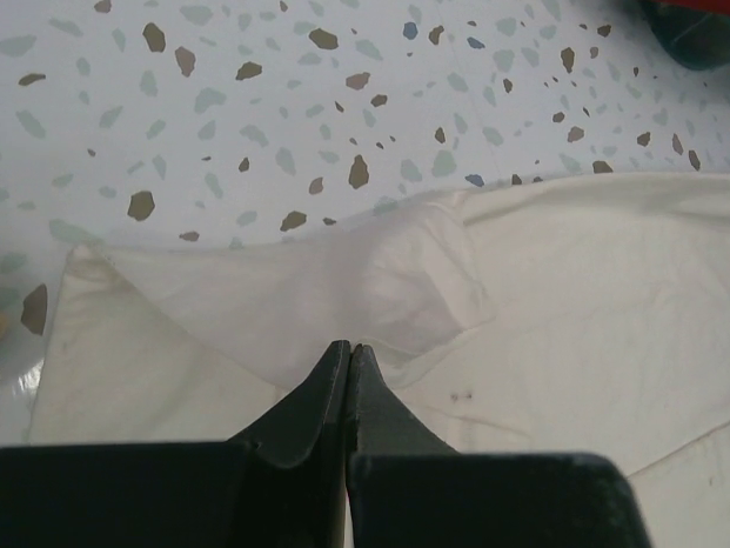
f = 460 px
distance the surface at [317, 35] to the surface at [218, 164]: 0.12 meters
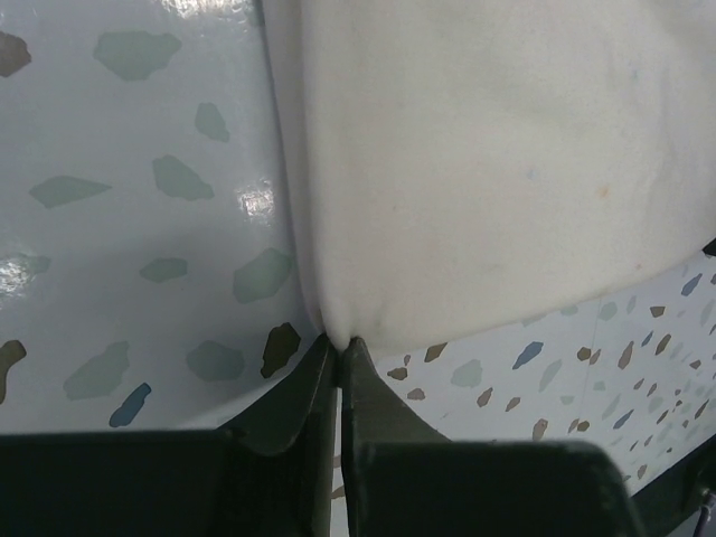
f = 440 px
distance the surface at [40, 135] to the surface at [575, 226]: 0.18 meters
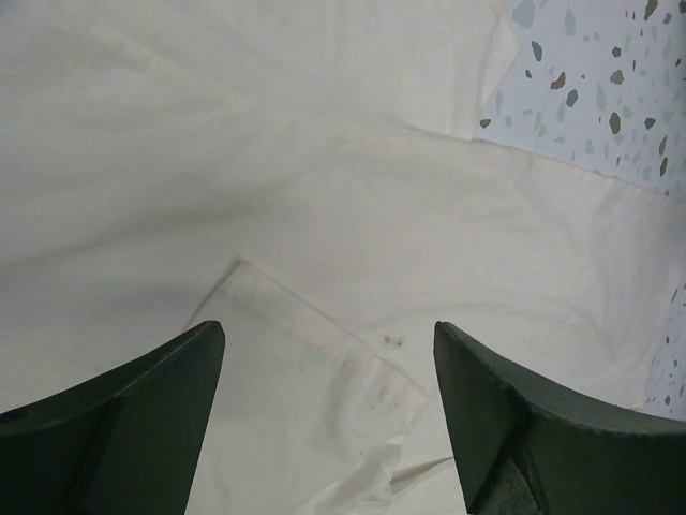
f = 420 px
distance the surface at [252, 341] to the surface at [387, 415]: 0.12 meters
